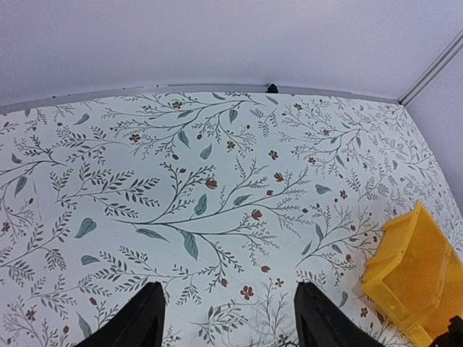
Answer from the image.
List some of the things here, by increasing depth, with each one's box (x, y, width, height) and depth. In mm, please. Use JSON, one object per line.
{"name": "yellow plastic bin", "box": [362, 202, 101, 145], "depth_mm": 330}
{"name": "small black object", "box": [267, 84, 12, 9], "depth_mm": 484}

